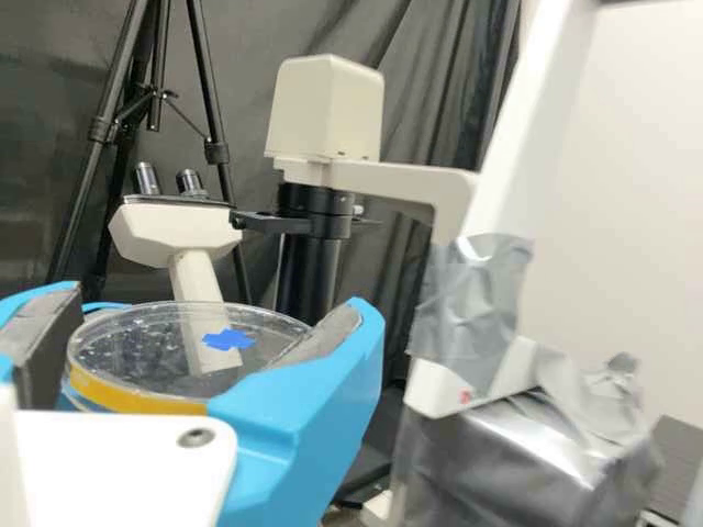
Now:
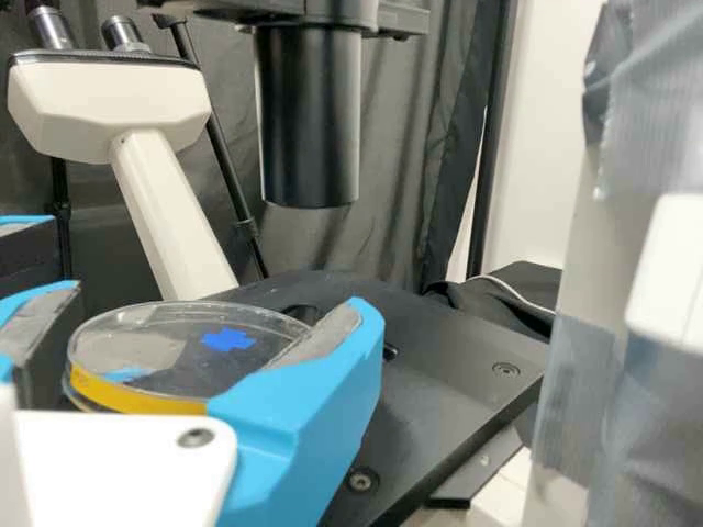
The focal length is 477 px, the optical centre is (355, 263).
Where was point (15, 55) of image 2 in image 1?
[124, 197]
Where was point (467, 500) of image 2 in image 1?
[361, 503]
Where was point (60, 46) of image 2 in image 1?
[151, 191]
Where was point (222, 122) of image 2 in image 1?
hidden
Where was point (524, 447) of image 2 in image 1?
[403, 483]
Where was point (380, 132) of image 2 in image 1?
[367, 244]
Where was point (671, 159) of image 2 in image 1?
[423, 346]
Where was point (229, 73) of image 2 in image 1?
[251, 191]
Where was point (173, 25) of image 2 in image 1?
[219, 164]
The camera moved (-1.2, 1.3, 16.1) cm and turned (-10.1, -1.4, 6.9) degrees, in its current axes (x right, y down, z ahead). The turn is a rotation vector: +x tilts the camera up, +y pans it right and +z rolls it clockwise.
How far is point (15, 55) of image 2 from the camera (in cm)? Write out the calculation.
Same point in image 1: (124, 197)
Lens distortion: small
With the camera's turn undone = (124, 197) rotated by (10.1, 1.4, -6.9) degrees = (119, 139)
Shift in x = 119 - 15 = 104 px
Pixels from centre = 119 - 355 = -236 px
Depth = (focal length × move right - pixels from centre × move ahead) / shift = (477 × (-1.2) - (-236) × 16.1) / 104 = (-572.4 - (-3799.6)) / 104 = 3227.2 / 104 = 31.0 cm
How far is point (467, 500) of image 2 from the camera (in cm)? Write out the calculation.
Same point in image 1: (361, 503)
Lens distortion: small
With the camera's turn undone = (361, 503) rotated by (10.1, 1.4, -6.9) degrees = (394, 403)
Shift in y = 403 - 500 = -97 px
Pixels from centre = 403 - 263 = 140 px
Depth = (focal length × move down - pixels from centre × move ahead) / shift = (477 × 1.3 - 140 × 16.1) / (-97) = (620.1 - 2254) / (-97) = -1633.9 / (-97) = 16.8 cm
